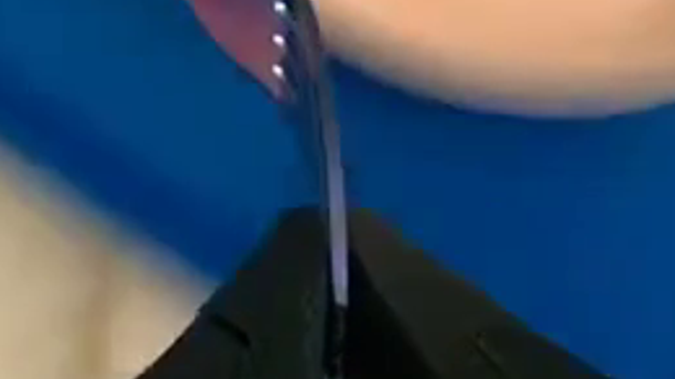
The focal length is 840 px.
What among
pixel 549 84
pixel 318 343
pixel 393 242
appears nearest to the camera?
pixel 318 343

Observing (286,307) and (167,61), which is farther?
(167,61)

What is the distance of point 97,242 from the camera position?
0.272 meters

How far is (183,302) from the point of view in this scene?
27.2cm

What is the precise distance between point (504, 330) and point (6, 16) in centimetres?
25.4

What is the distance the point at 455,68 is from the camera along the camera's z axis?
0.255 m

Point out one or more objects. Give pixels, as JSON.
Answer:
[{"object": "fork", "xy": [234, 3]}]

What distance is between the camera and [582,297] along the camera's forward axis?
11.02 inches

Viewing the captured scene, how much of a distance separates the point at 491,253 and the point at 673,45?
84 mm

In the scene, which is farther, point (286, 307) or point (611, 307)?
point (611, 307)

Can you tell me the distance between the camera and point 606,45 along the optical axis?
265 millimetres

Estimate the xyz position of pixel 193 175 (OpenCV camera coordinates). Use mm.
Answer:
(-48, -5, 276)

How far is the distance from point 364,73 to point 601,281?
0.328 feet

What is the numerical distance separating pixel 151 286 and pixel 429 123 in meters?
0.106

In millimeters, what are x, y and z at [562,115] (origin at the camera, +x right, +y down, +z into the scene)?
(69, -24, 271)

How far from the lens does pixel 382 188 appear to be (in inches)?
11.06

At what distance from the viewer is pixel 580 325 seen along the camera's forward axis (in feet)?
0.914

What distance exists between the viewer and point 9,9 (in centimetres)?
28.1
